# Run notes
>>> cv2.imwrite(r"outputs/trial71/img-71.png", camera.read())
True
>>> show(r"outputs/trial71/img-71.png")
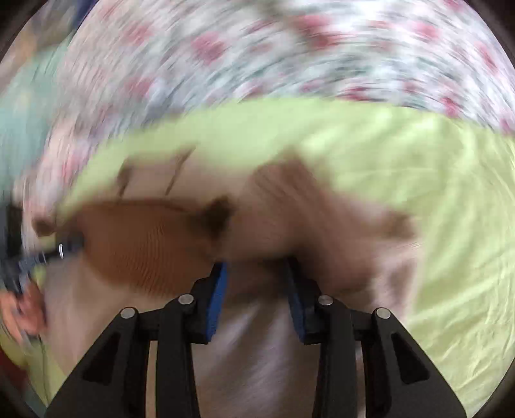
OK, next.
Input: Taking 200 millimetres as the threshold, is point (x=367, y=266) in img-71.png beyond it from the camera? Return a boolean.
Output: false
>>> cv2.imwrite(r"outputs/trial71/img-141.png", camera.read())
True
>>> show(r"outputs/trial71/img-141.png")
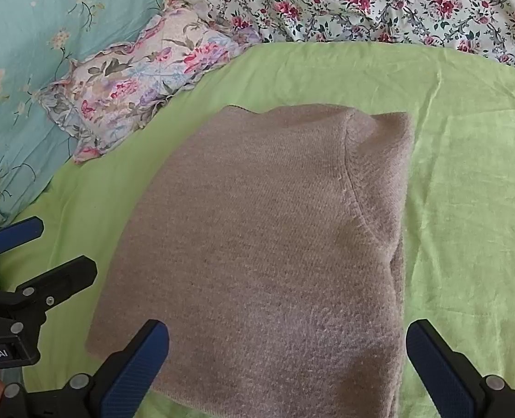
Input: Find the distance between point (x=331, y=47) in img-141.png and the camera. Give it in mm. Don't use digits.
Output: four hundred forty millimetres
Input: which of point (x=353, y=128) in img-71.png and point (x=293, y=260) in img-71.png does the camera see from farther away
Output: point (x=353, y=128) in img-71.png
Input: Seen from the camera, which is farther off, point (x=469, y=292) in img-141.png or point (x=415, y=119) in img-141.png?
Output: point (x=415, y=119) in img-141.png
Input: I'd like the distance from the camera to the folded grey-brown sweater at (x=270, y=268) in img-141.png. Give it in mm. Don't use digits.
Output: one hundred sixty-two millimetres
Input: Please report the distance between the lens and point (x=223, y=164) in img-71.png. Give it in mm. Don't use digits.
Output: one hundred ninety-four millimetres
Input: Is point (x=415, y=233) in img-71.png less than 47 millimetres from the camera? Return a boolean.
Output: false
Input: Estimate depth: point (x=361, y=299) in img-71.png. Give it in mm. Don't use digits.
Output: ninety millimetres
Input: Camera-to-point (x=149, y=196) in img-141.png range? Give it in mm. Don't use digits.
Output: two hundred thirty-nine millimetres
